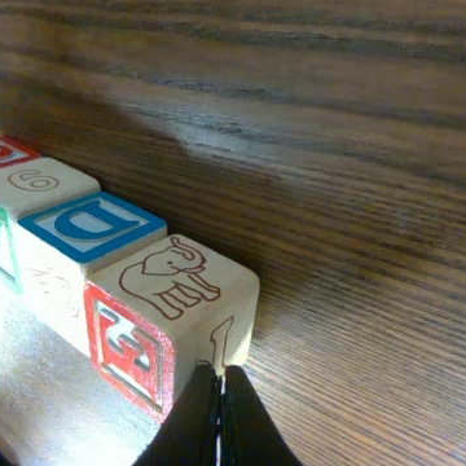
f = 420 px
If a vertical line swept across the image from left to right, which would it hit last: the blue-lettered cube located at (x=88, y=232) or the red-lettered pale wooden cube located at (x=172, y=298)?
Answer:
the red-lettered pale wooden cube
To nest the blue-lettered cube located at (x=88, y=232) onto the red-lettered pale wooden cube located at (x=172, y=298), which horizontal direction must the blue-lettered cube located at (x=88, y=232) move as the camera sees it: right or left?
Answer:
right
